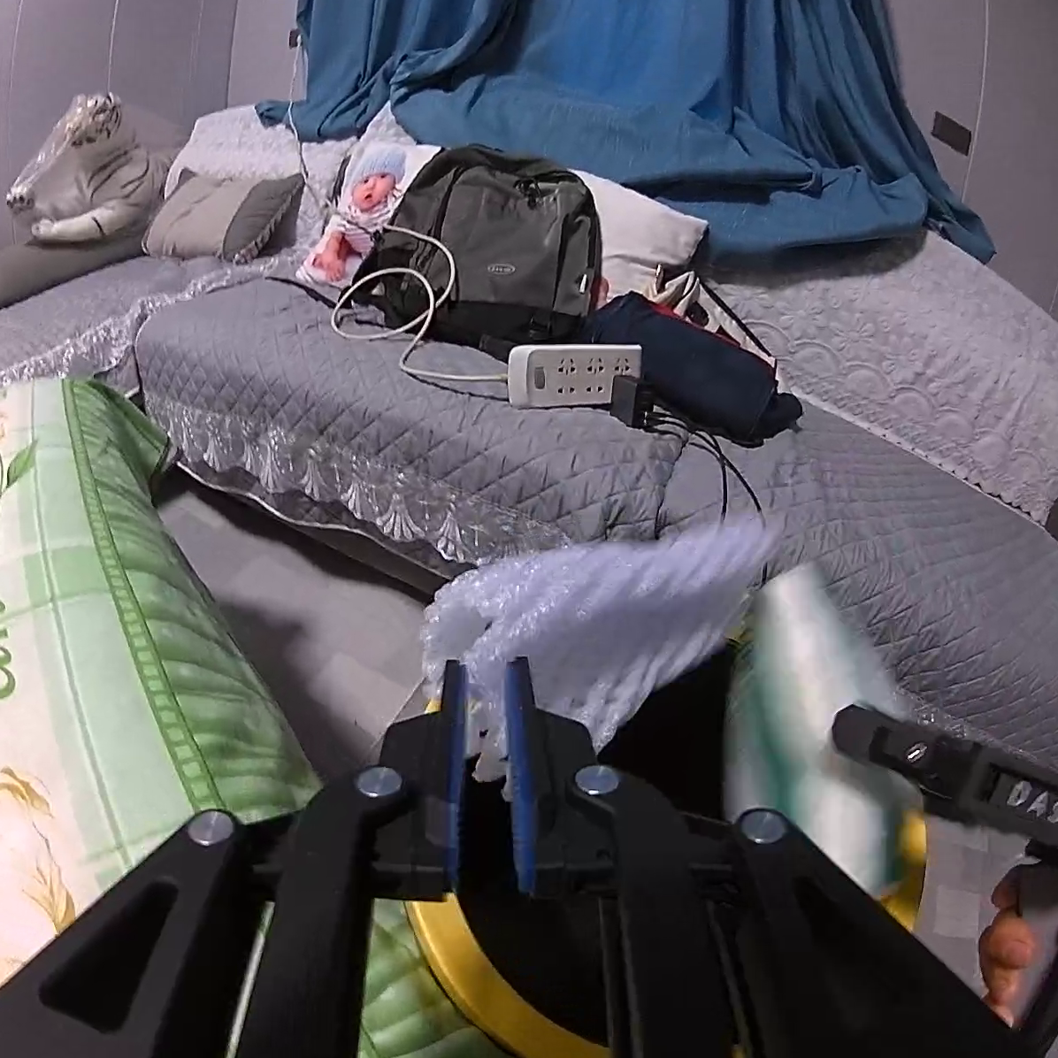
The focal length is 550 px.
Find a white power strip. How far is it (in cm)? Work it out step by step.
Location: (574, 375)
Opposite edges: (573, 344), (573, 407)
Span in the image = 407 - 344 = 63 px
Physical span ≈ 8.2 cm
Depth = focal length · physical span / span in the image = 550 · 8.2 / 63 = 71.6 cm
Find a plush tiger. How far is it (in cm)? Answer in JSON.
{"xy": [88, 174], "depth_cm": 105.5}
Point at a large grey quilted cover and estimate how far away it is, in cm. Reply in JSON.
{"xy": [326, 404], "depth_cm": 70.5}
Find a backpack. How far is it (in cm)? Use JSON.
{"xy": [494, 245], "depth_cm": 83.4}
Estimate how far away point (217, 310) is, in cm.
87.8
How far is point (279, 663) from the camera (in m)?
0.846
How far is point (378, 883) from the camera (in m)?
0.062
